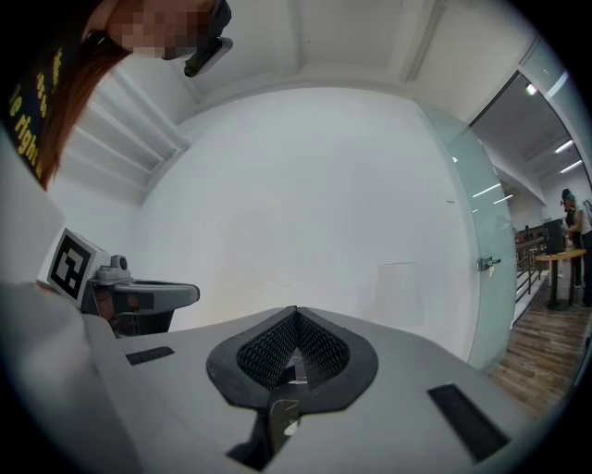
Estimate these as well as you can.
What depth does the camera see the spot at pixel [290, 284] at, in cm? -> Maybe 61.3cm.
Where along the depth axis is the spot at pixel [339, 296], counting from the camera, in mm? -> Approximately 582mm.
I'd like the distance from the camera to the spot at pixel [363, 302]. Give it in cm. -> It's roughly 56.5cm from the lens.
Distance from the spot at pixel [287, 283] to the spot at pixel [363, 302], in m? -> They're about 0.358m apart.
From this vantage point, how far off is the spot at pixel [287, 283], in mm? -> 616mm or so.
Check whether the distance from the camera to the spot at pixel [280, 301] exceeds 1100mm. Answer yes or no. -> no
